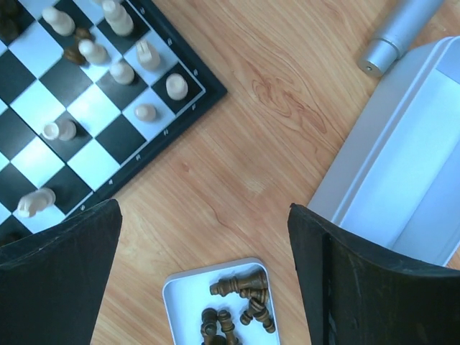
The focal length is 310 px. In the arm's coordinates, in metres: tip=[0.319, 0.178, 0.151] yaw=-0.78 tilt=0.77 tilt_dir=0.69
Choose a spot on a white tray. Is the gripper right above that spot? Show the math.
White tray: pixel (428, 152)
Spot straight below the gripper: (195, 173)
Offset right in the picture ≈ 0.224 m
Offset up in the picture ≈ 0.017 m
Picture right, in the arm's axes = (cos(yaw), sin(yaw)) = (cos(-0.78), sin(-0.78)) = (0.711, -0.703)
Picture up, in the arm's axes = (-sin(yaw), cos(yaw)) = (0.703, 0.711)
Move = offset right * picture right + offset up * picture up = 0.224 * (0.711, -0.703) + 0.017 * (0.703, 0.711) = (0.171, -0.145) m
New position = tip + move = (0.319, 0.178) + (0.171, -0.145) = (0.490, 0.033) m
Length of the move = sqrt(0.171^2 + (-0.145)^2) = 0.224 m
Lined up (within 0.02 m)? 0.224 >= 0.02, so no
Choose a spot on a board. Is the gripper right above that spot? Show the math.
Board: pixel (11, 86)
Spot straight below the gripper: (195, 173)
Offset right in the picture ≈ -0.148 m
Offset up in the picture ≈ 0.076 m
Picture right, in the arm's axes = (cos(yaw), sin(yaw)) = (cos(-0.78), sin(-0.78)) = (0.711, -0.703)
Picture up, in the arm's axes = (-sin(yaw), cos(yaw)) = (0.703, 0.711)
Move = offset right * picture right + offset up * picture up = -0.148 * (0.711, -0.703) + 0.076 * (0.703, 0.711) = (-0.052, 0.158) m
New position = tip + move = (0.319, 0.178) + (-0.052, 0.158) = (0.267, 0.336) m
Length of the move = sqrt((-0.052)^2 + 0.158^2) = 0.166 m
Lined up (within 0.02 m)? 0.166 >= 0.02, so no
